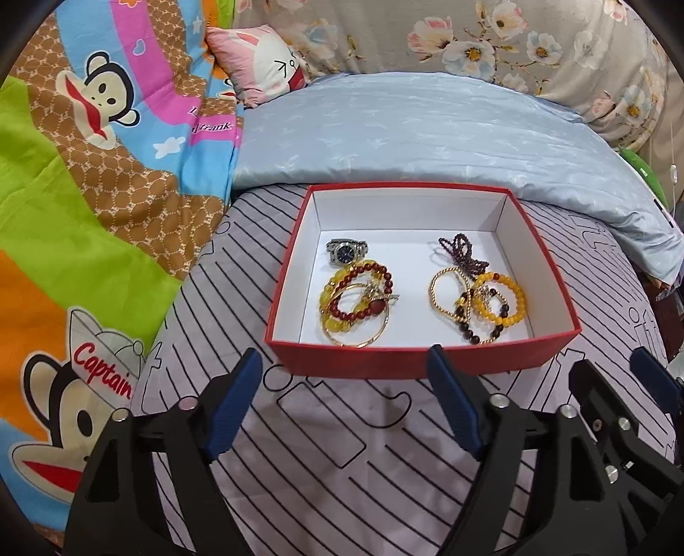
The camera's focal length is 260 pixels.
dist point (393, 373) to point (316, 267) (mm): 142
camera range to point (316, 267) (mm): 278
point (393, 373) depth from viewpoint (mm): 181
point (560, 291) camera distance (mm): 159
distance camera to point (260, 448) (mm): 167
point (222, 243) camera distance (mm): 321
